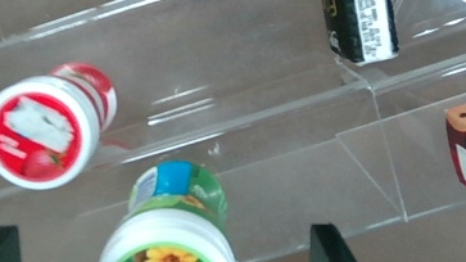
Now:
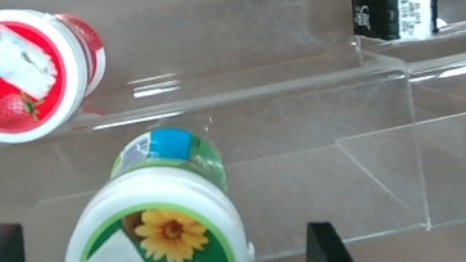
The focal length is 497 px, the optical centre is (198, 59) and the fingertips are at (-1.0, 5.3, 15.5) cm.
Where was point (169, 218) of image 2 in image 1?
[167, 252]
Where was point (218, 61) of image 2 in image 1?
[215, 86]
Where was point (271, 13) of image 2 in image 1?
[257, 39]
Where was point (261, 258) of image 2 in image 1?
[264, 259]
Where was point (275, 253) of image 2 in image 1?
[276, 254]
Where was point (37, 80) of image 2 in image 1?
[58, 137]
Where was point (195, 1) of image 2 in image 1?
[188, 37]
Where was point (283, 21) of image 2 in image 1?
[268, 45]
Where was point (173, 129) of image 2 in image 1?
[177, 160]
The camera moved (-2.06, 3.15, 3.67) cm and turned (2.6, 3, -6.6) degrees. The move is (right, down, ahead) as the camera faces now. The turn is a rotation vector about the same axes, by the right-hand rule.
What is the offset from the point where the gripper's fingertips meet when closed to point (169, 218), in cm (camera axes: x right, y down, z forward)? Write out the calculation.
Same point in image 1: (167, 252)
Lens distortion: small
Without the rotation = (167, 252) rotated by (-2.6, -3, 6.6) degrees = (116, 273)
Shift in y = 273 − 218 = 55 px
Pixels from centre = 273 − 59 = 214 px
Depth = (focal length × move down − pixels from centre × move ahead) / shift = (497 × 3.15 − 214 × 3.67) / 55 = (1565.55 − 785.38) / 55 = 780.17 / 55 = 14.2 cm
Right of the camera = (x − centre x) × depth / focal length = (169 − 198) × 14.2 / 497 = -0.8 cm
Down from the camera = (y − centre y) × depth / focal length = (218 − 59) × 14.2 / 497 = 4.5 cm
From the fingertips = (right, down, depth) − fingertips = (-0.8, 4.5, 14.2) − (-1.0, 5.3, 15.5) = (0.2, -0.8, -1.3) cm
If I closed now, would that point be between the fingertips? yes
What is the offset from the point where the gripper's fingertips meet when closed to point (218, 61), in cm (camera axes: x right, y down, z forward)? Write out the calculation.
Same point in image 1: (215, 86)
Lens distortion: small
Without the rotation = (215, 86) rotated by (-2.6, -3, 6.6) degrees = (185, 109)
Shift in y = 109 − 61 = 48 px
Pixels from centre = 109 − 59 = 50 px
Depth = (focal length × move down − pixels from centre × move ahead) / shift = (497 × 3.15 − 50 × 3.67) / 48 = (1565.55 − 183.5) / 48 = 1382.05 / 48 = 28.8 cm
Right of the camera = (x − centre x) × depth / focal length = (218 − 198) × 28.8 / 497 = 1.2 cm
Down from the camera = (y − centre y) × depth / focal length = (61 − 59) × 28.8 / 497 = 0.1 cm
From the fingertips = (right, down, depth) − fingertips = (1.2, 0.1, 28.8) − (-1.0, 5.3, 15.5) = (2.2, -5.2, 13.3) cm
If I closed now, would that point be between the fingertips? no
